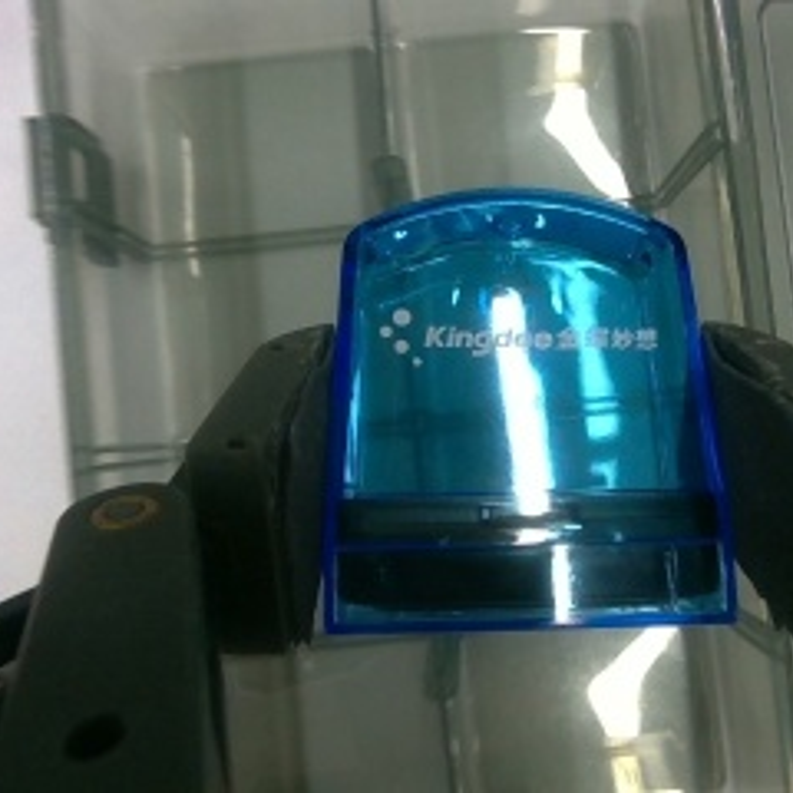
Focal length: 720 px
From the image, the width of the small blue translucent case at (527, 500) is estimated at 4.7 cm.
